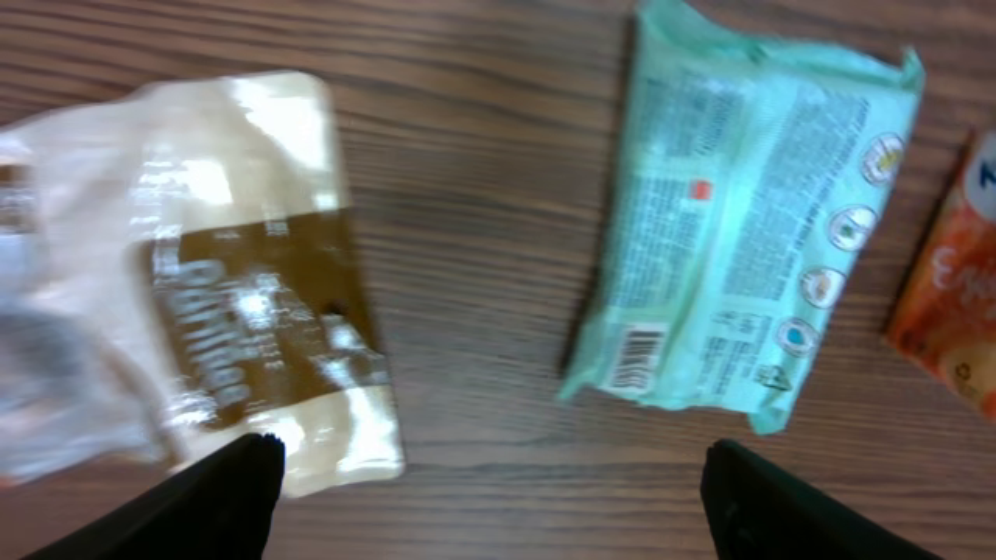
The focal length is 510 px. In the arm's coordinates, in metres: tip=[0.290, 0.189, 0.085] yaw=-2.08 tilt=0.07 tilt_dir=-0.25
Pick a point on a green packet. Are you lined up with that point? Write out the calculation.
Green packet: at (769, 119)
Going straight down, the gripper lands at: (499, 287)
Error right in the picture ≈ 0.071 m
Error up in the picture ≈ 0.059 m
Picture right, in the arm's axes = (cos(yaw), sin(yaw)) = (cos(-2.08), sin(-2.08)) = (-0.487, -0.873)
Picture up, in the arm's axes = (-sin(yaw), cos(yaw)) = (0.873, -0.487)
Move = error right * picture right + error up * picture up = 0.071 * (-0.487, -0.873) + 0.059 * (0.873, -0.487) = (0.017, -0.091) m
New position = tip + move = (0.290, 0.189) + (0.017, -0.091) = (0.307, 0.098) m
Length of the move = sqrt(0.017^2 + (-0.091)^2) = 0.093 m
Lined up (within 0.02 m)? 0.093 >= 0.02, so no
